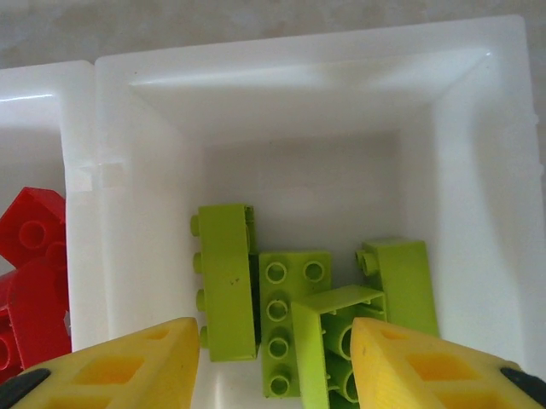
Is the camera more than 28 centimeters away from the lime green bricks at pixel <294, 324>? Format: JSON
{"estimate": false}
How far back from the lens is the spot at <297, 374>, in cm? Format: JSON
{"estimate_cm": 14.2}
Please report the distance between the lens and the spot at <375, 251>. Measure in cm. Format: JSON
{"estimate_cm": 13.5}
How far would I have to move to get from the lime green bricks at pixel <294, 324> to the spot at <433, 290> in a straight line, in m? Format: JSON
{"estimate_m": 0.057}
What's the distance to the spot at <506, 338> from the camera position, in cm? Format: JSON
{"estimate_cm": 9.2}
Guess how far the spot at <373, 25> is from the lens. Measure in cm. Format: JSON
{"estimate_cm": 17.0}
